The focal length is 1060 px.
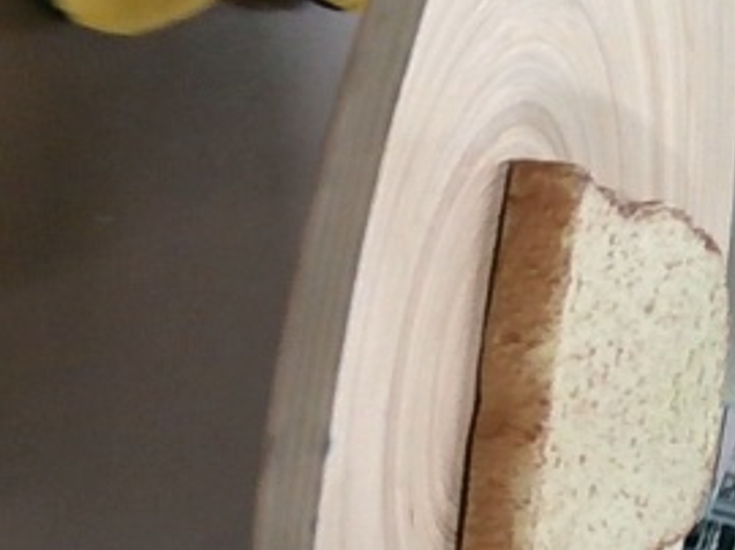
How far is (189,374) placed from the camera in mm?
301

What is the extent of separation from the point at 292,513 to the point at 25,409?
0.14 meters

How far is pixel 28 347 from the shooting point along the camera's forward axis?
0.24 metres

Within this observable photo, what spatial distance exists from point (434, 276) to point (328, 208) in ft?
0.32

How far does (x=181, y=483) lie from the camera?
0.31 m

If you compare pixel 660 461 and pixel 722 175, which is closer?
pixel 660 461

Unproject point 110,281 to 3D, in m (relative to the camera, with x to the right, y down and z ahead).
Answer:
(-0.064, 0.002, 0.262)

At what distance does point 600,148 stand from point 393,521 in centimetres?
12.6

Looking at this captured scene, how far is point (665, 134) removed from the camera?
0.32 metres

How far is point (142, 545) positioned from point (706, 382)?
0.18 m

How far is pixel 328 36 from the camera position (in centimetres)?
34.4

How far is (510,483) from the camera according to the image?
245 mm

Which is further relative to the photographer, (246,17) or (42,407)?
(246,17)

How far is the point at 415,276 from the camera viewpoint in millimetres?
215

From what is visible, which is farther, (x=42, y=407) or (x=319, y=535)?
(x=42, y=407)

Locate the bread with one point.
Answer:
[597,409]

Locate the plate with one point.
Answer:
(564,69)

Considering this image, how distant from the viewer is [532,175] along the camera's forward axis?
0.25 m

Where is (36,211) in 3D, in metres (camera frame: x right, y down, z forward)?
(-0.074, -0.014, 0.235)
